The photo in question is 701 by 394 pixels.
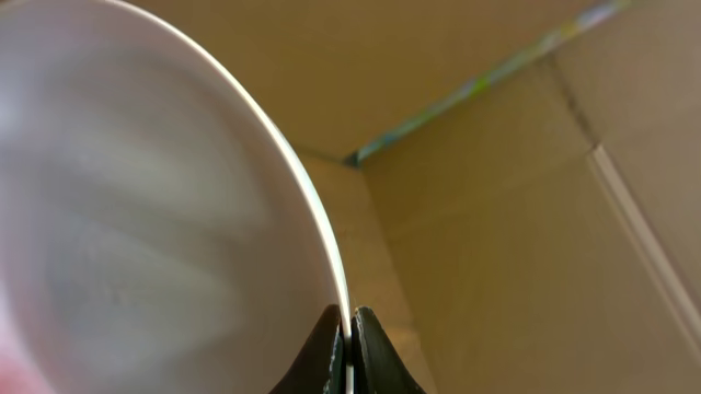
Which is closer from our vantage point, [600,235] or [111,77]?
[111,77]

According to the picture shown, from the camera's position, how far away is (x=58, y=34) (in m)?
0.11

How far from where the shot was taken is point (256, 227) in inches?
4.16

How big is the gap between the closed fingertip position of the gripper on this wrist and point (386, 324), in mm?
608

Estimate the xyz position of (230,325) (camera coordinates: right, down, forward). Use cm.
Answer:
(-3.8, 4.2, 11.4)

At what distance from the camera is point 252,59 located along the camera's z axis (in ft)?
1.52

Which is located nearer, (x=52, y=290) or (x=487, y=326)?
(x=52, y=290)

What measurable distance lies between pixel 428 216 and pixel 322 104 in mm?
329

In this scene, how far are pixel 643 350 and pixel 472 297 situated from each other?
10.23 inches

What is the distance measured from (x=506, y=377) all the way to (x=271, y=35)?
0.68 meters

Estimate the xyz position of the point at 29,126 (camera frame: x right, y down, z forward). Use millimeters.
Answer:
(-108, -24, 120)

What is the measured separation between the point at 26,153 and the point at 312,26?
382 millimetres

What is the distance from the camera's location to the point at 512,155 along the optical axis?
67.2cm

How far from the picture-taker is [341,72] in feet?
1.77

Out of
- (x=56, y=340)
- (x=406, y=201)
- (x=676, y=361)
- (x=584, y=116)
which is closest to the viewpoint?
(x=56, y=340)

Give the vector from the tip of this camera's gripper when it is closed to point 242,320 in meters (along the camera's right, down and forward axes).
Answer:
(-0.033, 0.005, 0.018)

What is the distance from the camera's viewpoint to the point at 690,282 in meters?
0.52

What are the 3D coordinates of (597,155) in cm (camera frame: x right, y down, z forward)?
(42.3, -6.7, 59.6)

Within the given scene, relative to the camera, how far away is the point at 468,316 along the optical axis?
0.69 metres

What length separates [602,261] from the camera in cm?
57.6

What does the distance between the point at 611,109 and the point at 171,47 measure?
704 millimetres

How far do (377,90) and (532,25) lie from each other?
270 mm

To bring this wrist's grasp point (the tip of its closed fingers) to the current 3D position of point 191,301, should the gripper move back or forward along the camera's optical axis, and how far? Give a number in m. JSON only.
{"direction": "forward", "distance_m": 0.023}

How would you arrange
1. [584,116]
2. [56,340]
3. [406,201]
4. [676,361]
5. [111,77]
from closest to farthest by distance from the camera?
[111,77] < [56,340] < [676,361] < [584,116] < [406,201]

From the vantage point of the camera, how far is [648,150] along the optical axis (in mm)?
558

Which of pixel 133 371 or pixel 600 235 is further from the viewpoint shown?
pixel 600 235

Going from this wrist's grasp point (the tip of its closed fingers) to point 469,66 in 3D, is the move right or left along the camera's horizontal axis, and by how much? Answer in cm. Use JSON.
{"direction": "right", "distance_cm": 21.4}
